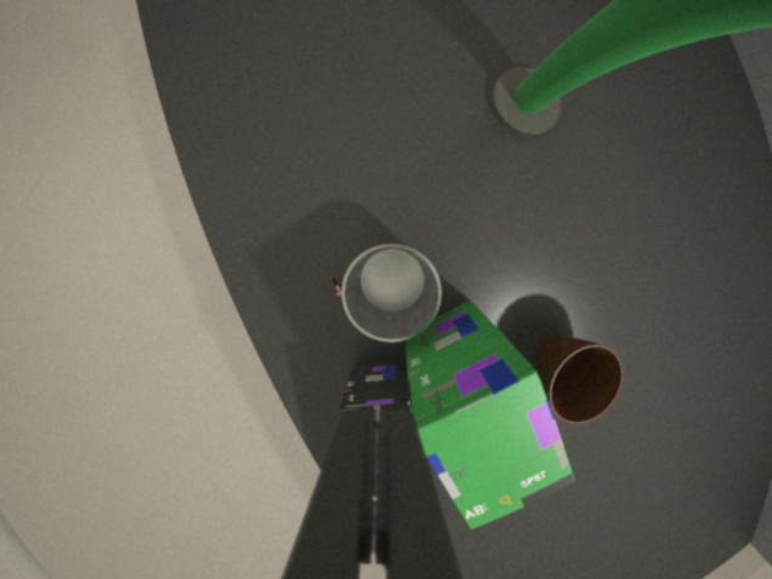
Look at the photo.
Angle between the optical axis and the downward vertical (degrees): 10°
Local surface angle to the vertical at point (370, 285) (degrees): 90°
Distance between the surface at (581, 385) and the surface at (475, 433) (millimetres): 278 millimetres
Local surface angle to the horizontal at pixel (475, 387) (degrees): 90°
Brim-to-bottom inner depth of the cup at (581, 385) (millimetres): 97 millimetres
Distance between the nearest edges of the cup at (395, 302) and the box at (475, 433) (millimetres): 18 millimetres
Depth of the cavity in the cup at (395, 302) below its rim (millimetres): 88 millimetres
